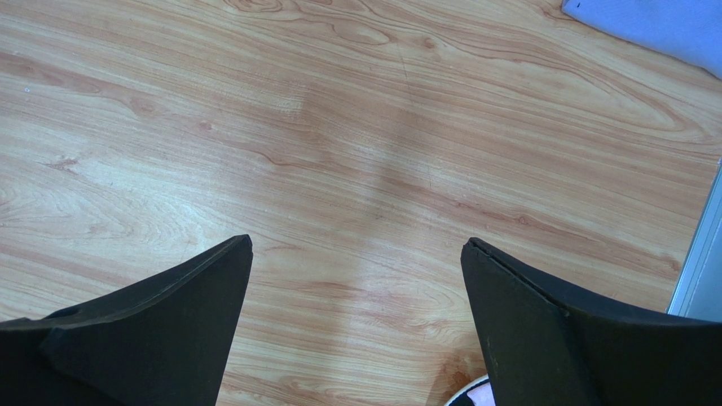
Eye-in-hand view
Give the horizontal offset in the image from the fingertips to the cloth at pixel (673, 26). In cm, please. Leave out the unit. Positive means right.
+23.6
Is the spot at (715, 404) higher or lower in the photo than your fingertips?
lower
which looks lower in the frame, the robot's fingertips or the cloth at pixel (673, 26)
the robot's fingertips
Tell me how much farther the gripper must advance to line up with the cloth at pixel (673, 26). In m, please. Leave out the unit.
0.191
